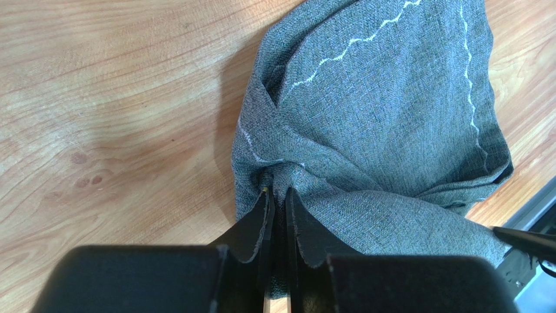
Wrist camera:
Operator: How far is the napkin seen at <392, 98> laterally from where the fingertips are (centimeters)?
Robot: 7.2 centimeters to the right or so.
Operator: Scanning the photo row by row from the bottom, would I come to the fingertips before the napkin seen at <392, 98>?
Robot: Yes.
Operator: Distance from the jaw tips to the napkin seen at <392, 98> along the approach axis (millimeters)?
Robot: 68 millimeters or so.
